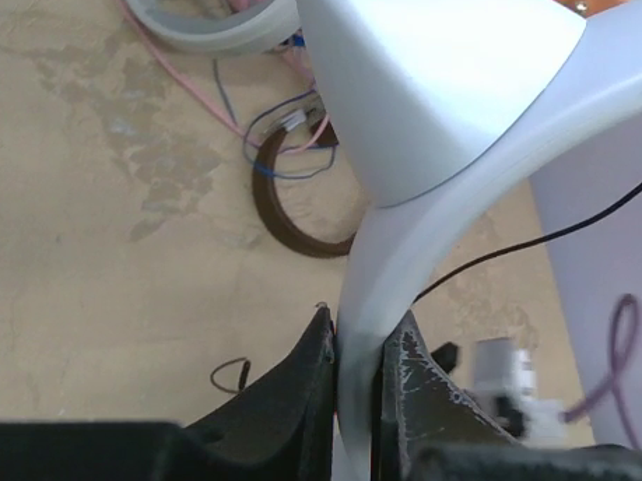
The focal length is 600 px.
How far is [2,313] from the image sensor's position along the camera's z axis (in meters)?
0.45

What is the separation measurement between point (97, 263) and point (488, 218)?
489 mm

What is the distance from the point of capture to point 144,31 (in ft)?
1.84

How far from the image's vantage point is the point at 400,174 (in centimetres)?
10.2

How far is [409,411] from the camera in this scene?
8.3cm

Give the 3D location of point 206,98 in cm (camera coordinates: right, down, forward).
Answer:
(-10.5, -13.4, 58.1)

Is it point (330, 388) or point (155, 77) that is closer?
point (330, 388)

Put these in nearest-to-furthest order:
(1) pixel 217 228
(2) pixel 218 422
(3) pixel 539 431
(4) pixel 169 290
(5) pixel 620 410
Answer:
(2) pixel 218 422
(3) pixel 539 431
(4) pixel 169 290
(1) pixel 217 228
(5) pixel 620 410

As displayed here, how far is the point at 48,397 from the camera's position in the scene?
1.493ft

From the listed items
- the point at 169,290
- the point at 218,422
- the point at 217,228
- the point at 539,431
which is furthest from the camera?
the point at 217,228

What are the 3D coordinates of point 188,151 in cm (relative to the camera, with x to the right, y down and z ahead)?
(-11.7, -8.0, 55.8)

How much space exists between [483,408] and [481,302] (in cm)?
40.9

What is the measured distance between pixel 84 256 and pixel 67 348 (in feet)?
0.23

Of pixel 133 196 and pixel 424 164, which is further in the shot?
pixel 133 196

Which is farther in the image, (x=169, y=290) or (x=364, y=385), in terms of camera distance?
(x=169, y=290)

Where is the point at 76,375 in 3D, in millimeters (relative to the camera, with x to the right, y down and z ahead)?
(-175, 98, 468)

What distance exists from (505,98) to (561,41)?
0.045ft

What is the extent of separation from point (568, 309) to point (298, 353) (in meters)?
0.84

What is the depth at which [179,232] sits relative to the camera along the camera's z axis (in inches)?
21.10

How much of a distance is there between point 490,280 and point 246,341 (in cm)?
35.0

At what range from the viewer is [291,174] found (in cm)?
61.5

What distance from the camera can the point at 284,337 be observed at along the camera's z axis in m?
0.57

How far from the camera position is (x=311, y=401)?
0.290 ft
